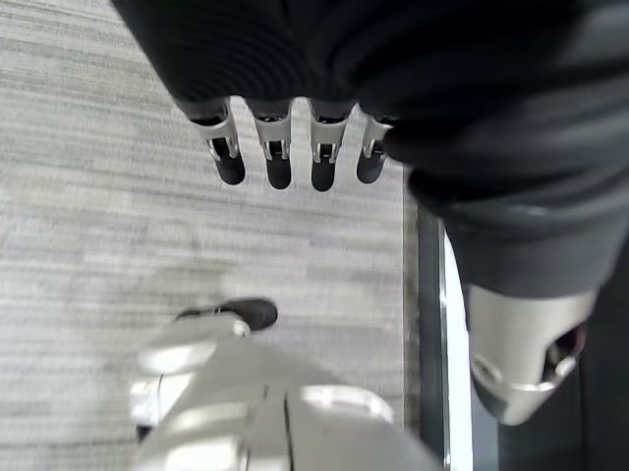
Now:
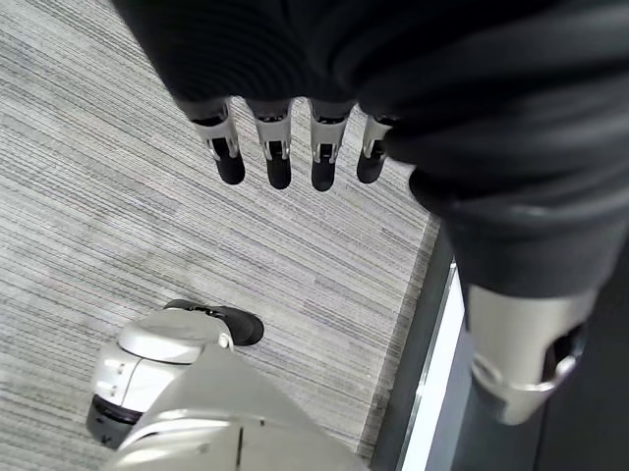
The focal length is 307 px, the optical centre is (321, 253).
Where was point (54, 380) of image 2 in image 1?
[103, 423]
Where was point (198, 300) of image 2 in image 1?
[203, 305]
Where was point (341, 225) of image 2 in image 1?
hidden
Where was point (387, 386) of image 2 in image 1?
[419, 319]
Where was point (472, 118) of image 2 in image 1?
on the gripper
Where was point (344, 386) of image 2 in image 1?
[376, 334]
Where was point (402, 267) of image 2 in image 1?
[394, 200]
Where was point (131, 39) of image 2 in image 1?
[31, 74]
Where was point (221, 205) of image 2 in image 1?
[189, 206]
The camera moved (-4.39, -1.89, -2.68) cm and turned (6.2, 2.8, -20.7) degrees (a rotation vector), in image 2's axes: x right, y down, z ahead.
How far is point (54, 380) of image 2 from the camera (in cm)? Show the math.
In image 1: (103, 423)
Lens distortion: small
Without the rotation = (103, 423) rotated by (-6.2, -2.8, 20.7) degrees = (9, 374)
Disparity in x = 9 - 54 = -45 px
Pixels from centre = 9 - 321 = -312 px
Depth = (focal length · move right - pixels from centre · move ahead) / disparity = (307 · (-4.39) - (-312) · (-2.68)) / (-45) = (-1347.73 - 836.16) / (-45) = -2183.89 / (-45) = 48.5 cm
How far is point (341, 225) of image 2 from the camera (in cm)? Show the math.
In image 1: hidden, so can't triangulate
Depth by eye ≈ 70.6 cm
